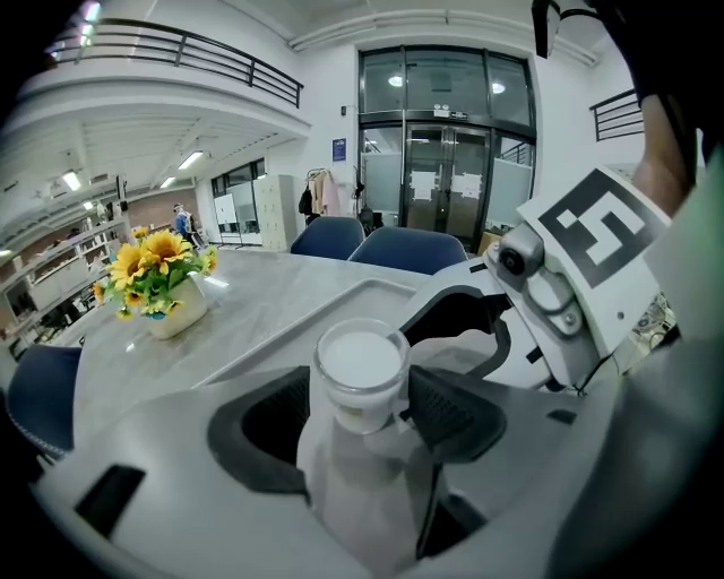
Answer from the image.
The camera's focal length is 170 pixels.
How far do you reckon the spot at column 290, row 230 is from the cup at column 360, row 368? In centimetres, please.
It's about 419.6 cm.

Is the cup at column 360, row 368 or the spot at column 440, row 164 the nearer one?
The cup at column 360, row 368, it seems.

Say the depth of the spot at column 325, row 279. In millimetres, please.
About 393 mm.

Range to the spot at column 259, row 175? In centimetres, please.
The depth is 379.3 cm.

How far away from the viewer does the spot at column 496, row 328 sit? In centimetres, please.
Approximately 9.0 cm.

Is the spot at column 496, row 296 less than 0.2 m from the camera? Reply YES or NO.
YES

